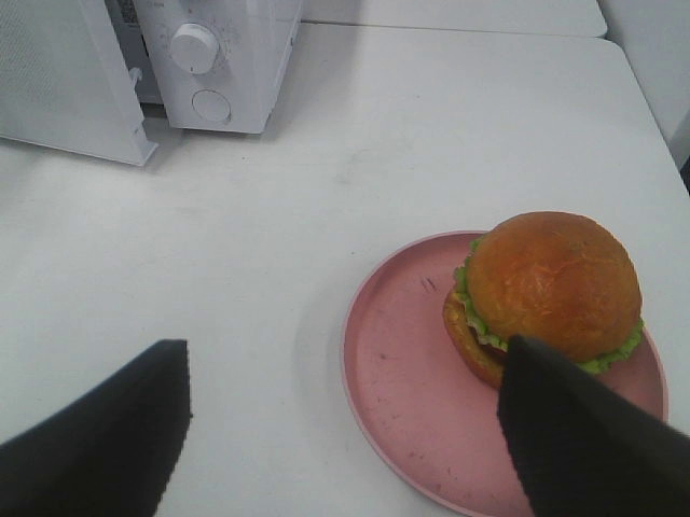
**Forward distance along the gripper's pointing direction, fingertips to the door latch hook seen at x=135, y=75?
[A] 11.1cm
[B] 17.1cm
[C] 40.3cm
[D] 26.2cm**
C

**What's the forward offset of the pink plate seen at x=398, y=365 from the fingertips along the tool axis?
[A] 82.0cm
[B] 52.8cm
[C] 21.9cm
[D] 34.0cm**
C

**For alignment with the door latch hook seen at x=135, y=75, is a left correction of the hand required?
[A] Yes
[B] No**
A

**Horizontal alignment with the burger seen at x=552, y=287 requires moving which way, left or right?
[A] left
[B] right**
B

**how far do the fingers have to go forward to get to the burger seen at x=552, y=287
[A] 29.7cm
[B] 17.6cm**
B

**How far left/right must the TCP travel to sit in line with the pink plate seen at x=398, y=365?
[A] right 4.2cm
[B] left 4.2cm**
A

